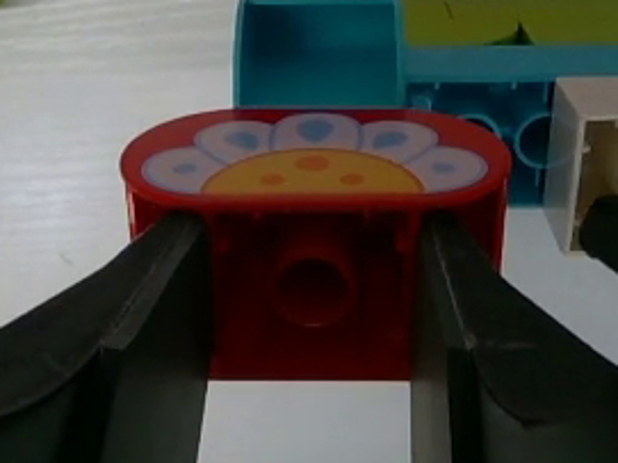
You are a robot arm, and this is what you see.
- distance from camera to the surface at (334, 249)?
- Approximately 13.5 centimeters.
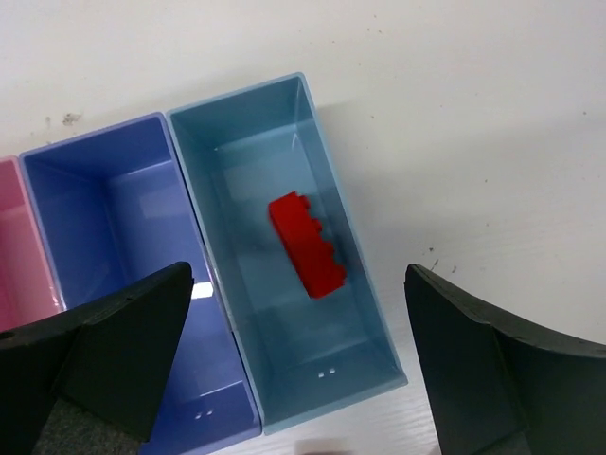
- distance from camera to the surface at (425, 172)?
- Approximately 26.6 centimeters.
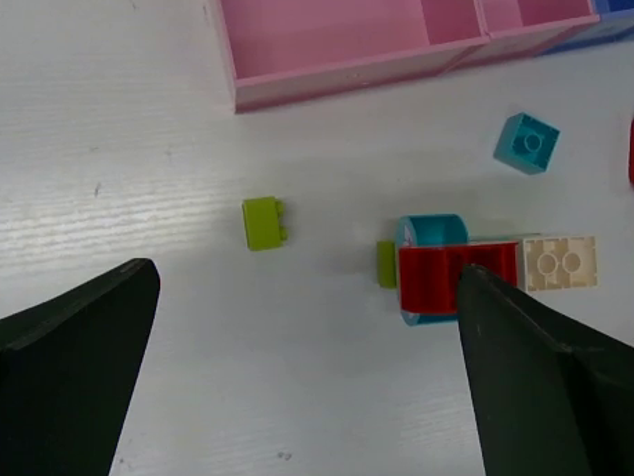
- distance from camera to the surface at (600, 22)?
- Approximately 32.2 centimeters.
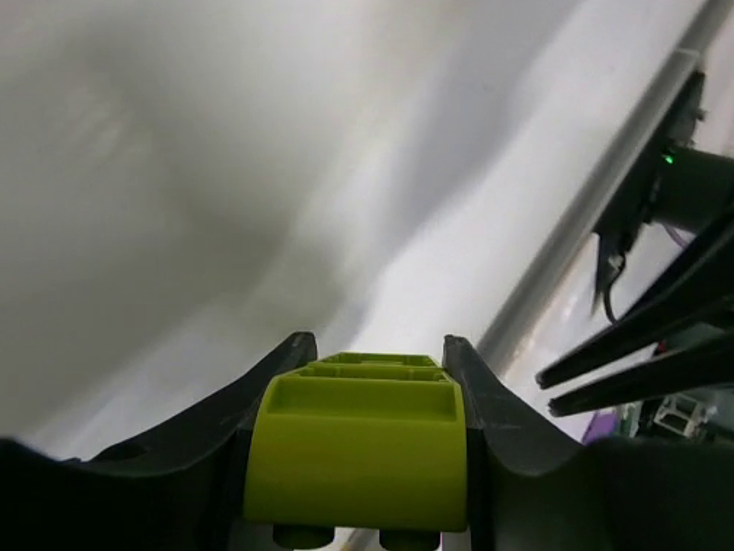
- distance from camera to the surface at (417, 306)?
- Approximately 24.3 centimeters.
